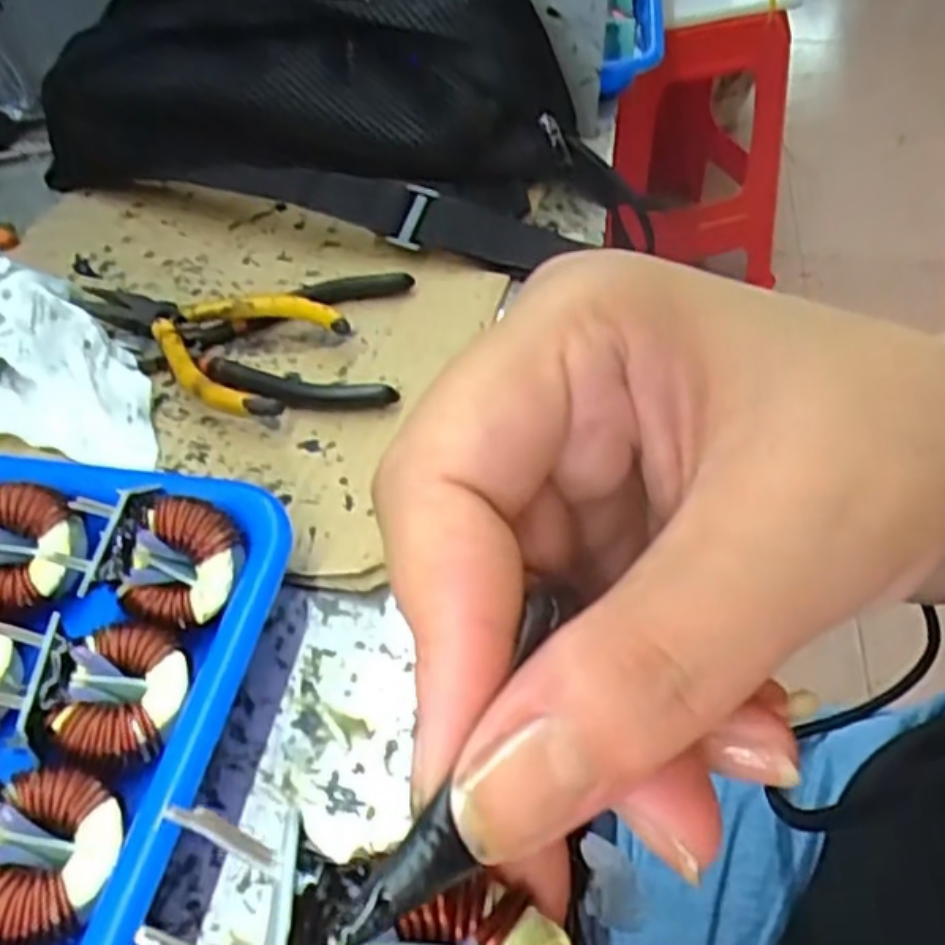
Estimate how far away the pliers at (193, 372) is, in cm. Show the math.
Opposite edges: (88, 312), (347, 320)
Physical size across the view ≈ 11.1 cm
Size in pixels = √((347 − 88)² + (320 − 312)²) = 259 px
Focal length ≈ 890 px
Distance from the camera = focal length × physical size / size in pixels = 890 × 11.1 / 259 = 38.1 cm
